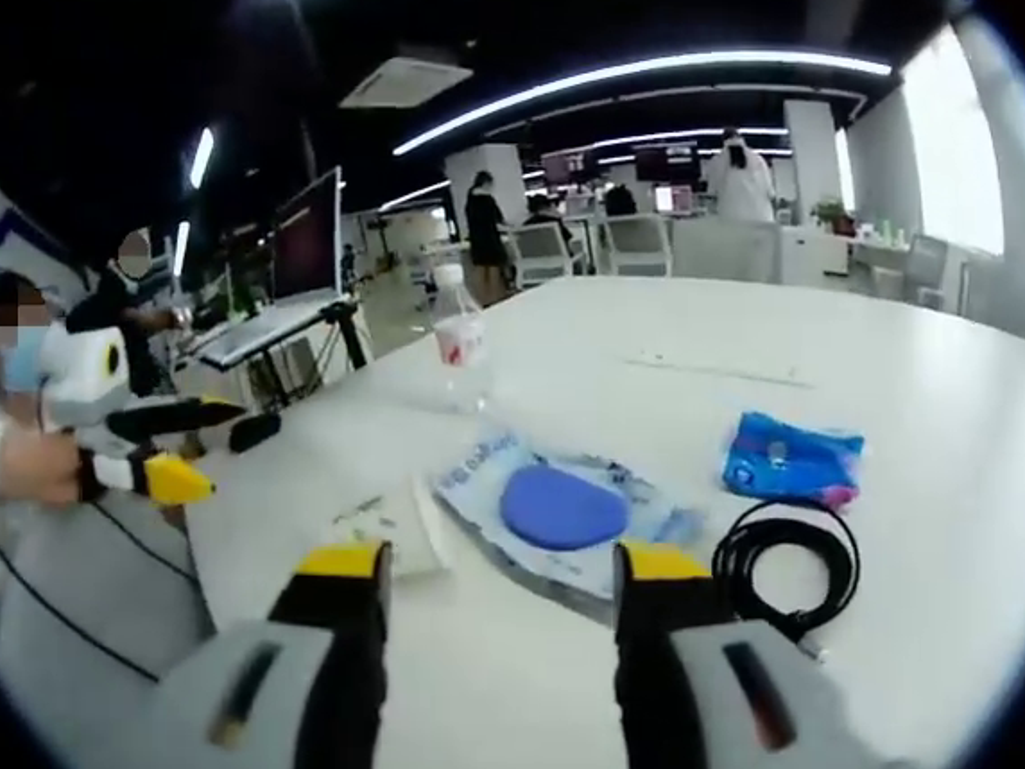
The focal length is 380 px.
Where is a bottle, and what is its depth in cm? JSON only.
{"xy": [459, 330], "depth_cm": 42.2}
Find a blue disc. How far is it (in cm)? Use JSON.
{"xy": [559, 513], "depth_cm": 26.5}
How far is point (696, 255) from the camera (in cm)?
118.2
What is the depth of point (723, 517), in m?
0.232
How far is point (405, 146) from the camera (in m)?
4.567
